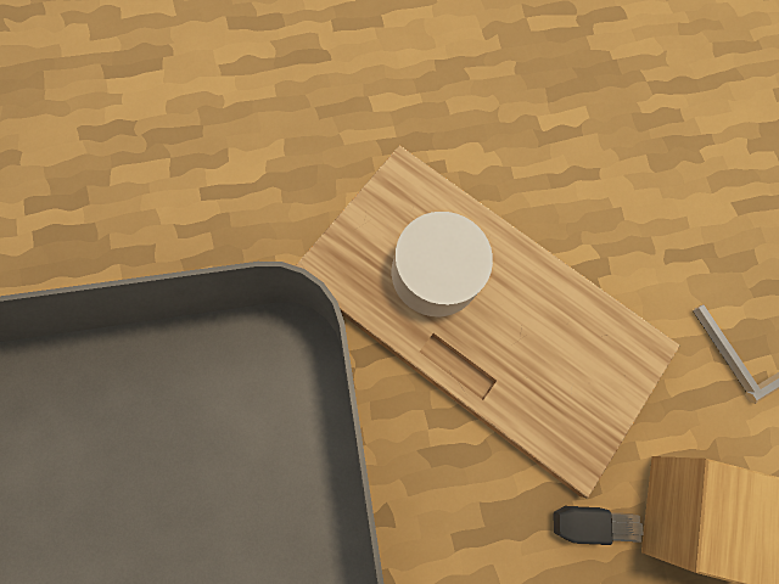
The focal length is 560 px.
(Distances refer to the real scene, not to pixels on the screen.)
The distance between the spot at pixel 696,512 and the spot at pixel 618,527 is 4 cm.
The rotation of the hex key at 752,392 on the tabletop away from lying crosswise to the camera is 62 deg.
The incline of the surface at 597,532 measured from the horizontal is 0 deg.
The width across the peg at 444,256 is 5 cm.
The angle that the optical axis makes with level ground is 74 deg.
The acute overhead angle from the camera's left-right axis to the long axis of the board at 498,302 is 37 deg.
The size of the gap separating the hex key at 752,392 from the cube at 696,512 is 4 cm.
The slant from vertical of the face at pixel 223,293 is 0 deg.
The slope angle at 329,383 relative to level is 0 deg.
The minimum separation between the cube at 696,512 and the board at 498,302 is 2 cm.
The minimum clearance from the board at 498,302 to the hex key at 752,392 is 2 cm.
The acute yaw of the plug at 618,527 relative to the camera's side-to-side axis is 3 deg.
